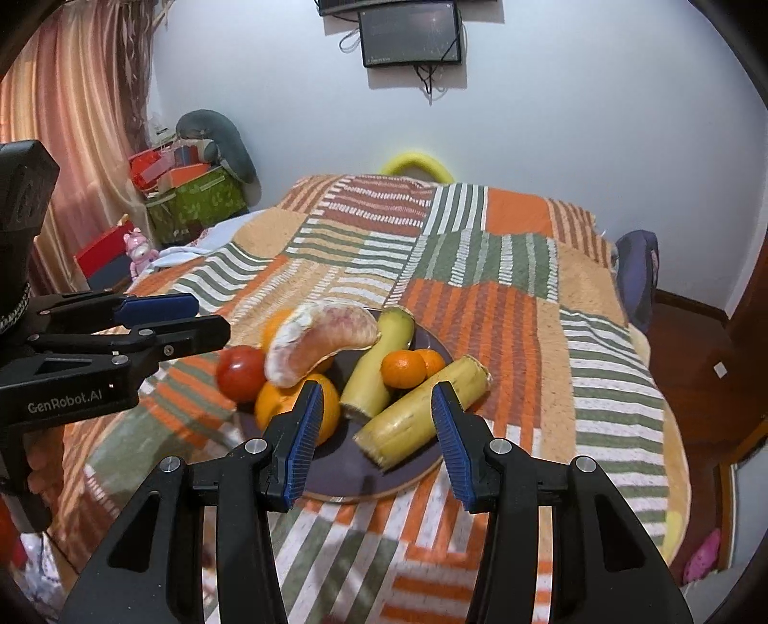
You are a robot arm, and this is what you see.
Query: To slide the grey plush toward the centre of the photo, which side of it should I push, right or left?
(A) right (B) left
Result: B
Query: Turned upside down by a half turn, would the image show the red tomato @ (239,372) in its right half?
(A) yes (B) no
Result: A
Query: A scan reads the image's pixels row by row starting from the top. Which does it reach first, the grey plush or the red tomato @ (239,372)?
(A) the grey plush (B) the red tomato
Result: A
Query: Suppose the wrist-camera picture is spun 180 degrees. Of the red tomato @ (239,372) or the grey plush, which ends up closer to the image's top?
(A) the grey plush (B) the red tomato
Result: B
